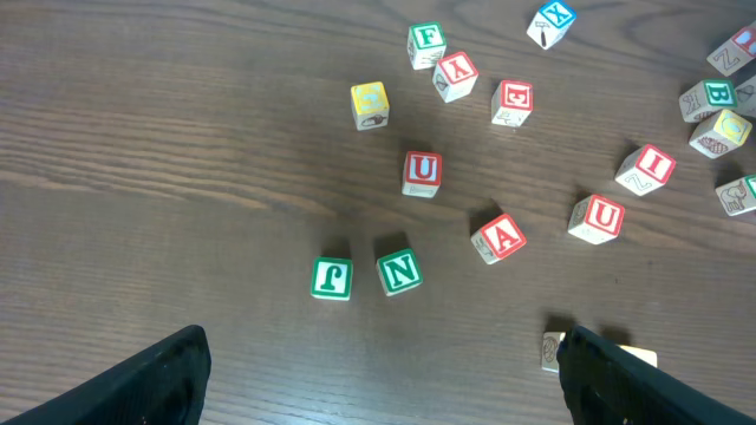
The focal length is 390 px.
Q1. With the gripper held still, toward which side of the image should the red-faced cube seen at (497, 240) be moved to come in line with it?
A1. left

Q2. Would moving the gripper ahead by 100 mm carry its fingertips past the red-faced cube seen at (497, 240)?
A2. no

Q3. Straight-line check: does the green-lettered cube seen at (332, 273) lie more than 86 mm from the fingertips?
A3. yes

